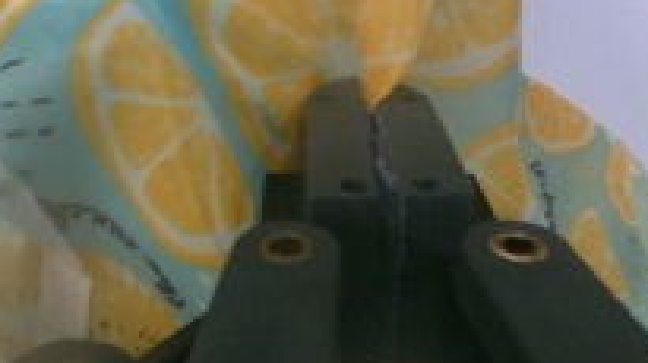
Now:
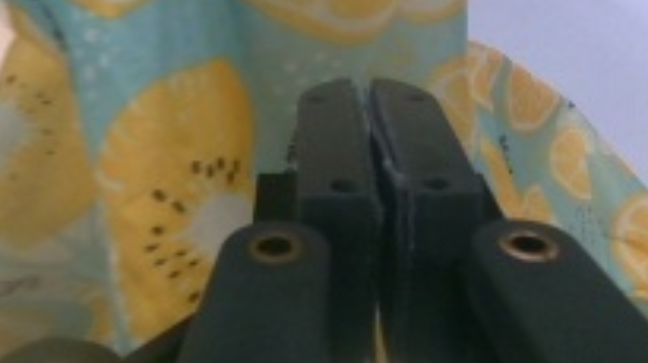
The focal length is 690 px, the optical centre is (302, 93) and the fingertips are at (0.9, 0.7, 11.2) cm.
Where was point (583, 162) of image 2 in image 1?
[628, 185]
